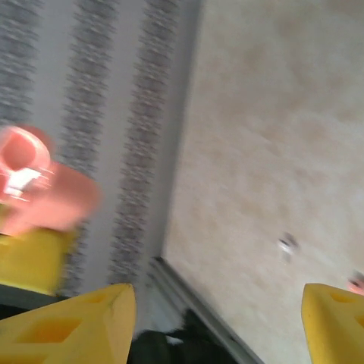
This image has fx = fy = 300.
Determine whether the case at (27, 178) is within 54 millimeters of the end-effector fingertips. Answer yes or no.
No
